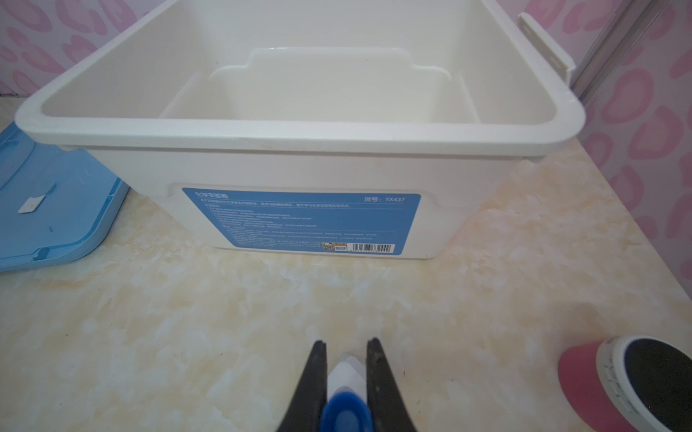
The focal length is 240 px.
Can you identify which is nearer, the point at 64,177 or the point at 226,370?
the point at 226,370

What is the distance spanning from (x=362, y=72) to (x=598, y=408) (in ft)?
1.196

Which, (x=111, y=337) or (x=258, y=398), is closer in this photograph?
(x=258, y=398)

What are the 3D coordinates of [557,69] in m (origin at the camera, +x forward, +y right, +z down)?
(0.167, 0.147, -0.095)

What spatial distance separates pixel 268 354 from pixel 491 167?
229 millimetres

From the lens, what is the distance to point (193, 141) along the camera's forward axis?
0.421 ft

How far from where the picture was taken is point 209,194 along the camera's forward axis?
7.36 inches

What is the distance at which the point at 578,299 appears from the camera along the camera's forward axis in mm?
242

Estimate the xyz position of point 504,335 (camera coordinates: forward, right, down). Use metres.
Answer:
(0.226, 0.150, 0.104)

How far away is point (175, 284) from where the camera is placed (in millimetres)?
264

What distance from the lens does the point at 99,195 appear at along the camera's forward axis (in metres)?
0.331

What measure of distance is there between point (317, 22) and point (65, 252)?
1.233ft

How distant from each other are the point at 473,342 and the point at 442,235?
0.097 m

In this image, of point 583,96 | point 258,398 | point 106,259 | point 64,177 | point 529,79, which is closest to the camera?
point 529,79

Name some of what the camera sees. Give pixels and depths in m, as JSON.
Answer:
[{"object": "blue-capped test tube", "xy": [346, 409], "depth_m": 0.068}]

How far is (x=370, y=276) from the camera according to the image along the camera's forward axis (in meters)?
0.262

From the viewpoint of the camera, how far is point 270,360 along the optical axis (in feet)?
0.726

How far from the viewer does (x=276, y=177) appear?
162 mm
